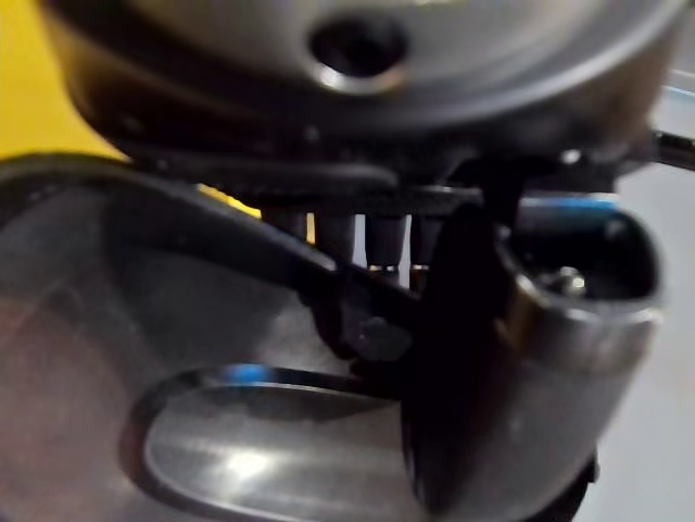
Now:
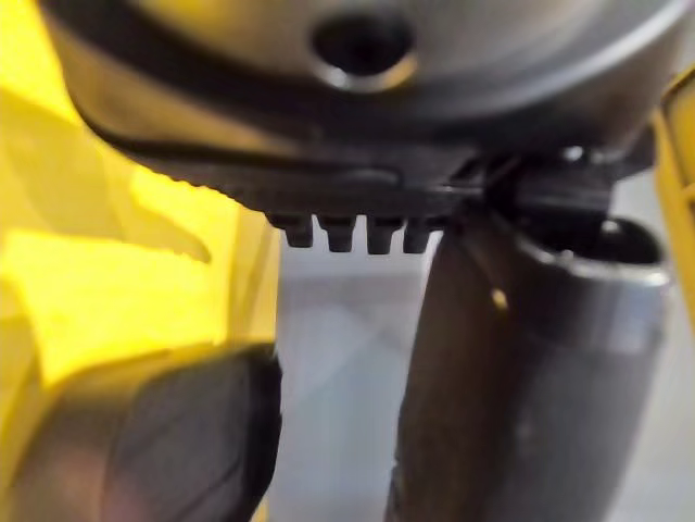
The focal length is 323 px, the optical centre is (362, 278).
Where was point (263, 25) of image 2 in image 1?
moved
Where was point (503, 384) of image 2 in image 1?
on the gripper
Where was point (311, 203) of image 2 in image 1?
on the gripper
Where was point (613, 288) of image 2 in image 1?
moved
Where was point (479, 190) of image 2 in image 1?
on the gripper
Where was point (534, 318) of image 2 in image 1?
on the gripper
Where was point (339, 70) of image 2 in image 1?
moved
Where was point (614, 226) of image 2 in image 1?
on the gripper
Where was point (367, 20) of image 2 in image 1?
on the gripper
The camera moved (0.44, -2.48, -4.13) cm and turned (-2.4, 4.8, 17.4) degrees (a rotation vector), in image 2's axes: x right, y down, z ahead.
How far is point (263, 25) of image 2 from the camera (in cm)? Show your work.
Match in image 1: it moved, so can't triangulate
Depth by eye: about 3.8 cm
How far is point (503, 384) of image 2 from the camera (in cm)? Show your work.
Match in image 1: it moves with the camera, so can't triangulate
Depth by eye: about 4.6 cm
